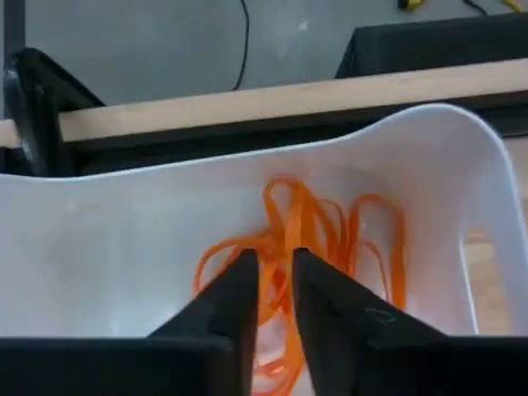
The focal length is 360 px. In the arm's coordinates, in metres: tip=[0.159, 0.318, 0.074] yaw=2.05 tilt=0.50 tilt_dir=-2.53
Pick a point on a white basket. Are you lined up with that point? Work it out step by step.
White basket: at (77, 249)
Going straight down, the gripper lands at: (273, 259)
Gap right in the picture ≈ -0.105 m
Gap up in the picture ≈ 0.005 m
Picture right, in the arm's axes = (cos(yaw), sin(yaw)) = (cos(2.05), sin(2.05)) = (-0.461, 0.887)
Picture up, in the arm's axes = (-sin(yaw), cos(yaw)) = (-0.887, -0.461)
Move = gap right × picture right + gap up × picture up = -0.105 × (-0.461, 0.887) + 0.005 × (-0.887, -0.461) = (0.044, -0.095) m
Goal = tip + move = (0.159, 0.318) + (0.044, -0.095) = (0.203, 0.223) m
Distance to move = √(0.044² + (-0.095)²) = 0.105 m
Lined up (within 0.02 m)? 0.105 ≥ 0.02, so no
